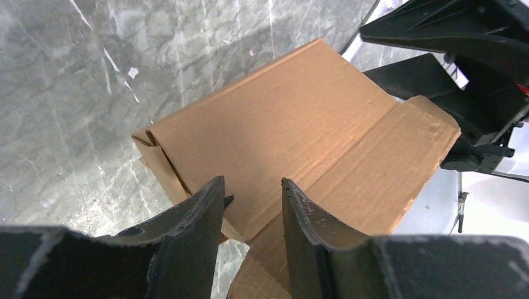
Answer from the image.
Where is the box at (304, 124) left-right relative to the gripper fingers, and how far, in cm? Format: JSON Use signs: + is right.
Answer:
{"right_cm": 3.5}
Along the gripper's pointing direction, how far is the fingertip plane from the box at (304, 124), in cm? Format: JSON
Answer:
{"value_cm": 5.9}
